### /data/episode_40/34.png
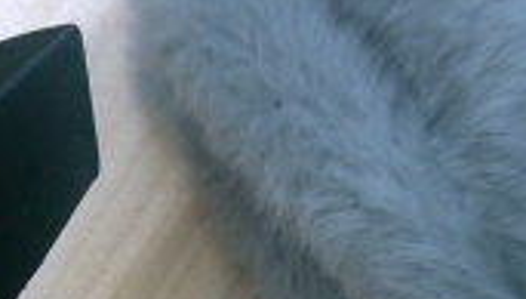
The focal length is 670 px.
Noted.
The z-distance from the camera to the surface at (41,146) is 8.4 centimeters.
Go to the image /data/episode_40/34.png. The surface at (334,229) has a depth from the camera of 8.4 centimeters.
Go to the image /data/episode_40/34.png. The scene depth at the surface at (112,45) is 13.9 centimeters.
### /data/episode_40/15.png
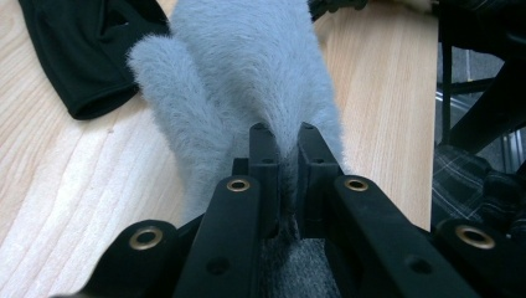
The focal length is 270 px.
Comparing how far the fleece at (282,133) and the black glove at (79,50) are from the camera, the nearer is the fleece.
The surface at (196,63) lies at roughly 13.7 centimeters from the camera.
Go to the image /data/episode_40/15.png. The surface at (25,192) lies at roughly 15.6 centimeters from the camera.
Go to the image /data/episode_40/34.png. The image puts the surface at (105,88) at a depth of 13.5 centimeters.
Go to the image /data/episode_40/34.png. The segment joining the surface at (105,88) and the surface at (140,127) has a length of 1.1 centimeters.
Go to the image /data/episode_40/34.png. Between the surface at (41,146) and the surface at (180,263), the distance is 5.0 centimeters.
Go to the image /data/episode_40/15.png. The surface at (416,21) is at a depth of 30.9 centimeters.
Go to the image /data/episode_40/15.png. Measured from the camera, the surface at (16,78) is 18.8 centimeters away.
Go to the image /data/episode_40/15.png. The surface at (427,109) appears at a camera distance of 24.5 centimeters.
